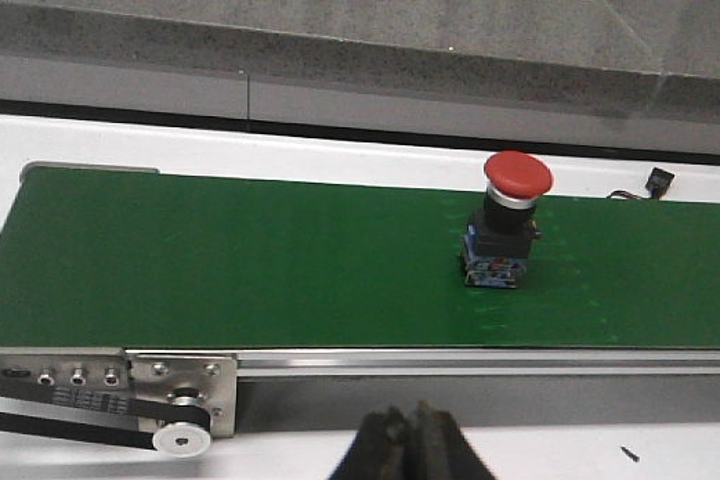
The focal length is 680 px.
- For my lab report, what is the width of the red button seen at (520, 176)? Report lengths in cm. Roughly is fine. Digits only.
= 4
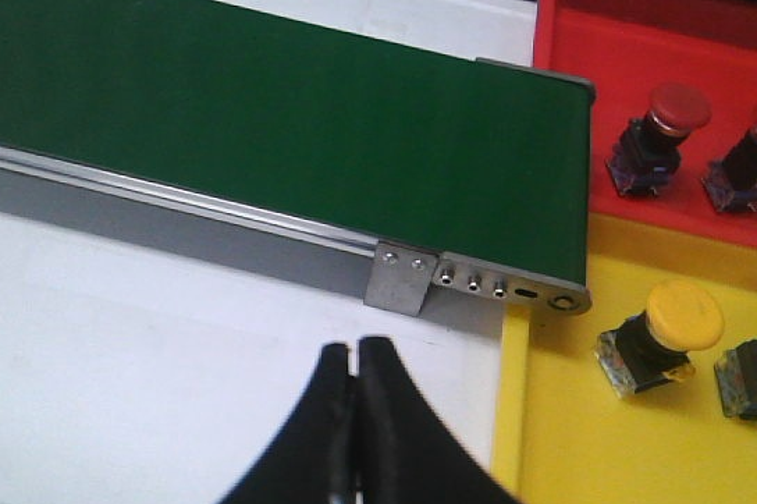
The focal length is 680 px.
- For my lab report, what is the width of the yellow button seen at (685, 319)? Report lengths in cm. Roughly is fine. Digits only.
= 4
